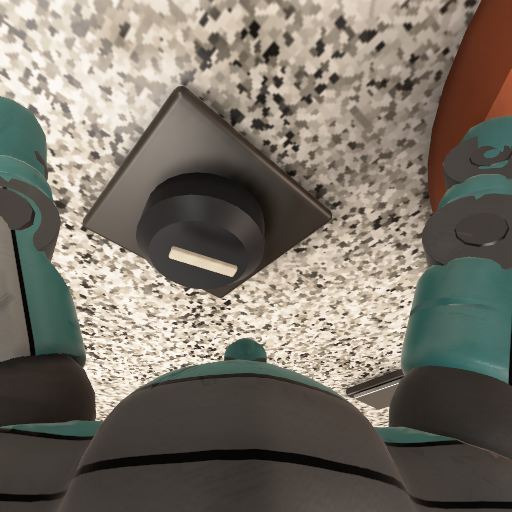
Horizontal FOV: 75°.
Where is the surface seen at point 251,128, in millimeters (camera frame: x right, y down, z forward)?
(-2, -58, 151)

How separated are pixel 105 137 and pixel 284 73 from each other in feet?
0.281

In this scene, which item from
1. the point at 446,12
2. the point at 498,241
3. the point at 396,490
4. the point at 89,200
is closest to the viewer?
the point at 396,490

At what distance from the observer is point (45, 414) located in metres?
0.052

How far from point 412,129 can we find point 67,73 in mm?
149

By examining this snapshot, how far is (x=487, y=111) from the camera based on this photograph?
0.111 metres

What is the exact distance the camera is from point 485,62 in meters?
0.113

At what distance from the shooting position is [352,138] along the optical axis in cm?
15.4

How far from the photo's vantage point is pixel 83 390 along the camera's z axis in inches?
2.30

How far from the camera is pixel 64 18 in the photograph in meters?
0.122

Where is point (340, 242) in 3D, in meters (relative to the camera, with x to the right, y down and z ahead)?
(0.051, -0.008, 0.202)

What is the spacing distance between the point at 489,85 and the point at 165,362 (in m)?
0.304

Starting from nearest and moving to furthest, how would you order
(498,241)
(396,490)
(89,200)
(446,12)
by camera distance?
(396,490) → (498,241) → (446,12) → (89,200)

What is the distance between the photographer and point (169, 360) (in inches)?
12.28

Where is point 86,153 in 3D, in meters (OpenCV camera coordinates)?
(-0.081, -0.049, 0.161)

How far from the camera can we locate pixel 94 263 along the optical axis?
21.7 centimetres

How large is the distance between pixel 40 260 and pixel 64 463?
1.53 inches

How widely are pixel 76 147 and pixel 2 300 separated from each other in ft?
0.411

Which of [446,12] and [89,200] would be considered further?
[89,200]

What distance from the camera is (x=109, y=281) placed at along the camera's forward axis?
230mm

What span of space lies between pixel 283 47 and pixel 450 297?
0.112 m

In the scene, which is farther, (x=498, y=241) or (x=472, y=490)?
(x=498, y=241)

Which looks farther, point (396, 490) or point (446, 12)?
point (446, 12)
